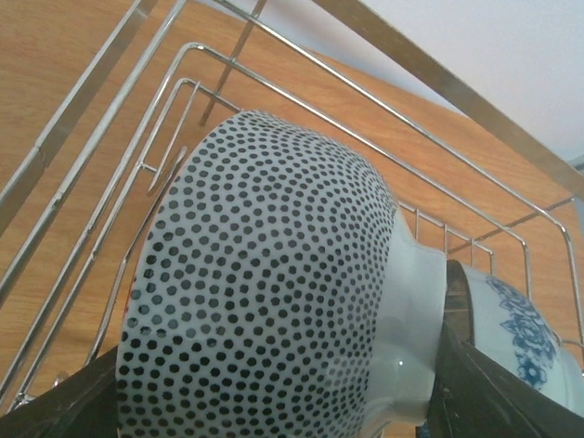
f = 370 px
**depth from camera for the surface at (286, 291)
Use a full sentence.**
Seen from the camera, the surface at (286, 291) lies at a depth of 2.8 inches.

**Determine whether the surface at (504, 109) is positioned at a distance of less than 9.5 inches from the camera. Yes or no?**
No

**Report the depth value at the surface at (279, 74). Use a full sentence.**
The camera sees the surface at (279, 74) at a depth of 11.1 inches.

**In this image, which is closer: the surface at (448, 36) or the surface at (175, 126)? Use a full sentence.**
Checking the surface at (448, 36) against the surface at (175, 126), the one with less depth is the surface at (175, 126).

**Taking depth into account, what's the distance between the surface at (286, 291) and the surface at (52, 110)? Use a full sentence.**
The distance from the surface at (286, 291) to the surface at (52, 110) is 7.5 inches.

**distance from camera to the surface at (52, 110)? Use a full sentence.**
From the viewpoint of this photo, the surface at (52, 110) is 7.6 inches away.

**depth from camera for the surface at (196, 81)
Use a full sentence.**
The camera sees the surface at (196, 81) at a depth of 9.5 inches.

